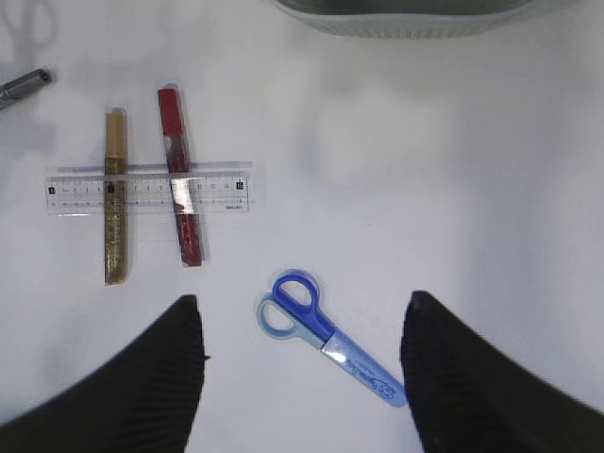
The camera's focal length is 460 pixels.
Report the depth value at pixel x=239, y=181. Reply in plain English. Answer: Pixel x=239, y=181 is at a depth of 13.0 in.
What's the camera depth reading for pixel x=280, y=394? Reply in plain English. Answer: The camera sees pixel x=280, y=394 at a depth of 13.9 in.
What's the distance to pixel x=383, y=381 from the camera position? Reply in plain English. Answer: The range from the camera to pixel x=383, y=381 is 12.9 in.
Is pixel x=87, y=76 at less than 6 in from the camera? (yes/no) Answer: No.
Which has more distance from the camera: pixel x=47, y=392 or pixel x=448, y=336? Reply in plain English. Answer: Checking pixel x=448, y=336 against pixel x=47, y=392, the farther from the camera turns out to be pixel x=47, y=392.
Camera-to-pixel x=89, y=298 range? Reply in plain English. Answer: The camera's distance to pixel x=89, y=298 comes out to 14.9 in.
